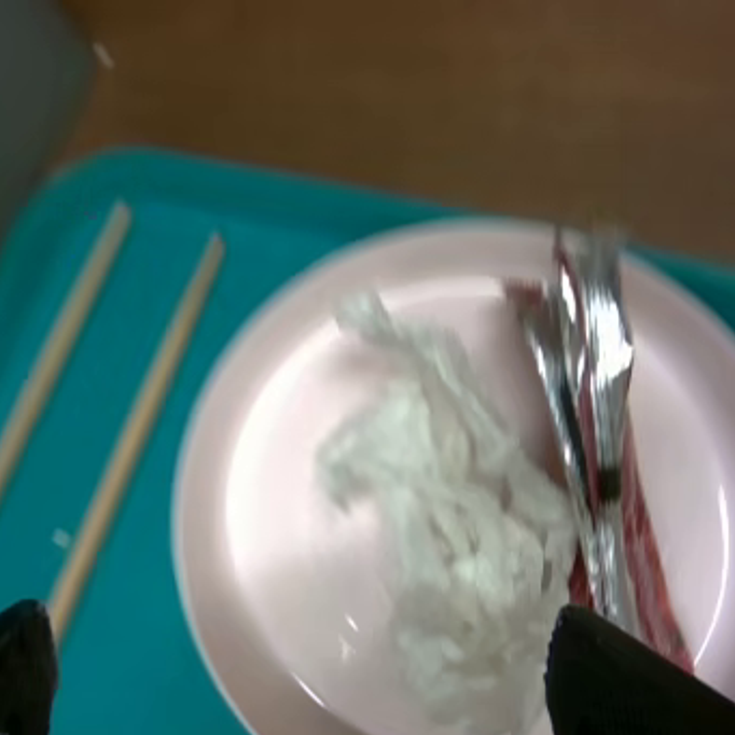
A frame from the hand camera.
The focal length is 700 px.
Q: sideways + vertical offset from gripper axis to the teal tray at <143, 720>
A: Left 5.3 cm / down 13.3 cm
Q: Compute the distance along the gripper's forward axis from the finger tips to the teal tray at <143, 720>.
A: 9.7 cm
